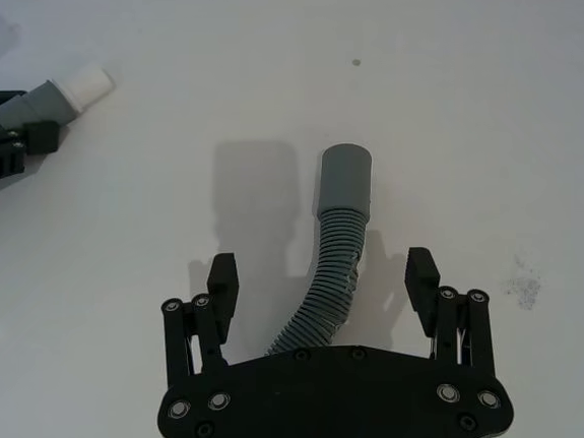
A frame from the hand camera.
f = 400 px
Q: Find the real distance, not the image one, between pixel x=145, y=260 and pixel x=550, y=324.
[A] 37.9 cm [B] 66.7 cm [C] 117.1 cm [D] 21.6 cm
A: D
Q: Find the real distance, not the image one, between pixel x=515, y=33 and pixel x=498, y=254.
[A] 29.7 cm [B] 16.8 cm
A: B
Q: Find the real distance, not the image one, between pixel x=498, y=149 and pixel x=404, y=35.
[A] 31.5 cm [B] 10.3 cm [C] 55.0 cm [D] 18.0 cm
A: B
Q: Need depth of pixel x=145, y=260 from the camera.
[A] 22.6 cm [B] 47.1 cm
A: A
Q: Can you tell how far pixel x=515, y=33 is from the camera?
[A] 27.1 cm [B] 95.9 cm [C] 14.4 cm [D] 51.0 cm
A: A
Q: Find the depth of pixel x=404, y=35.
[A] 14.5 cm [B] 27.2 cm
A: B
